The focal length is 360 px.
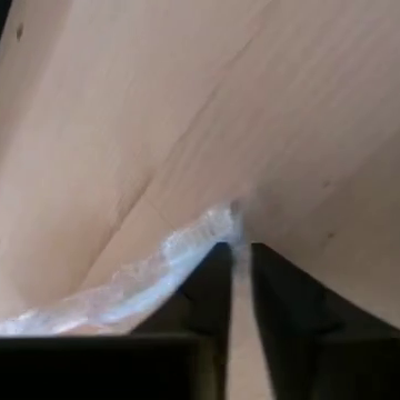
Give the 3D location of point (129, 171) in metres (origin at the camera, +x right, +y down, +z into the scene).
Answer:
(-0.026, -0.011, 0.134)

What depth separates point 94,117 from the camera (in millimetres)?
138

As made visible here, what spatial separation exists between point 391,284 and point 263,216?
39 millimetres

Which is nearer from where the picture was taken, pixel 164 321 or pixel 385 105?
pixel 164 321

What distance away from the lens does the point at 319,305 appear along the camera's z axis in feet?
0.221

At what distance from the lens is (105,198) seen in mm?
144

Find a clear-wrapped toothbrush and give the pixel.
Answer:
(134, 278)

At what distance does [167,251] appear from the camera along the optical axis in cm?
13.2

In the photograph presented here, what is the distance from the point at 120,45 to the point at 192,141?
4.3 centimetres

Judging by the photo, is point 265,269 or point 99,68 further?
point 99,68

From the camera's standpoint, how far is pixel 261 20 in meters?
0.098

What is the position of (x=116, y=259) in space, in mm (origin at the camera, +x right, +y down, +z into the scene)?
(-34, 24, 148)

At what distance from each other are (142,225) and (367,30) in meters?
0.095

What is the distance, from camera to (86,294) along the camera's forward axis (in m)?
0.164

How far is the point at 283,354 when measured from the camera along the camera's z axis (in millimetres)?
77

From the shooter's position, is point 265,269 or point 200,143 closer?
point 265,269

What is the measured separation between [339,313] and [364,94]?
5.5 centimetres

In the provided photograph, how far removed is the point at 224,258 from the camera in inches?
3.62
